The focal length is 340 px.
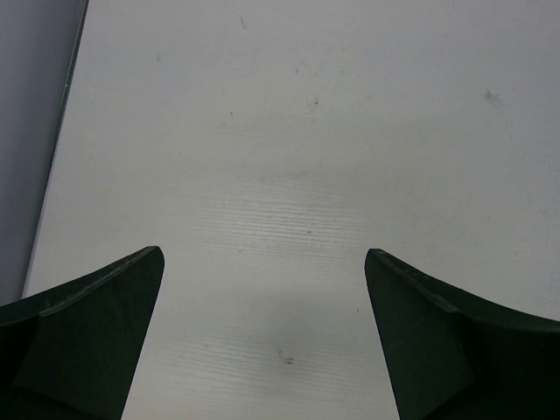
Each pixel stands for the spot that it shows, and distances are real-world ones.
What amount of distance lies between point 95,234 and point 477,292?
1.311 ft

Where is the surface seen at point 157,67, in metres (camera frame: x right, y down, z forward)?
(-0.138, -0.171, 0.392)

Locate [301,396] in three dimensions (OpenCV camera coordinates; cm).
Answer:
(2.4, 17.7, 33.1)

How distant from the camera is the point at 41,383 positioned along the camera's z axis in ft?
0.242

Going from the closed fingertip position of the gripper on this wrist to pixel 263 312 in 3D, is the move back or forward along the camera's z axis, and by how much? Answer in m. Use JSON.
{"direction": "forward", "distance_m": 0.195}

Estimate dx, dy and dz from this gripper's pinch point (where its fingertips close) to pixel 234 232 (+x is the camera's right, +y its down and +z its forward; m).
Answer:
(-0.039, 0.000, 0.209)

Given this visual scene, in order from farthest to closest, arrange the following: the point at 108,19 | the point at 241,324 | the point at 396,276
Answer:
the point at 108,19, the point at 241,324, the point at 396,276

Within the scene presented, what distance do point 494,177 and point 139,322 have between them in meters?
0.370

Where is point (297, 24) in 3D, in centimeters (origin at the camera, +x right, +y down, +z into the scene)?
(2.5, -22.0, 39.2)

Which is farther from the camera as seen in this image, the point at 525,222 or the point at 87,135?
the point at 87,135

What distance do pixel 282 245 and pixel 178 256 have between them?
0.109 meters

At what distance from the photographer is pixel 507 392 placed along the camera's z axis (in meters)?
0.061

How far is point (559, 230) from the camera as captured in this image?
1.126 feet

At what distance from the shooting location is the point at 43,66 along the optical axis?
40.1 centimetres

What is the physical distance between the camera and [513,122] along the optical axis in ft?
1.191

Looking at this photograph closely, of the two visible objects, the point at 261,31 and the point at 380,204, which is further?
the point at 261,31

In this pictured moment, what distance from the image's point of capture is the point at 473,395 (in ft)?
0.229

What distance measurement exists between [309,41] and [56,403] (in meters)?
0.399

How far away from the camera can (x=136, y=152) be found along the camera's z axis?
1.238ft

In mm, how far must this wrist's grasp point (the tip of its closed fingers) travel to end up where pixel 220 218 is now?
219

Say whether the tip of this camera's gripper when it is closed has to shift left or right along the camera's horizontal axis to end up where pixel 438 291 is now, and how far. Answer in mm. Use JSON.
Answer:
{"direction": "right", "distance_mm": 50}

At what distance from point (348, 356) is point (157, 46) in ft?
1.316

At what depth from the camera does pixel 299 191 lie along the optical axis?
361mm

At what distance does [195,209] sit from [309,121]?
0.510 ft

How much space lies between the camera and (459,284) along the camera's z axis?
1.114 ft

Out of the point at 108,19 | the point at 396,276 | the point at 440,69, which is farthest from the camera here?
the point at 108,19
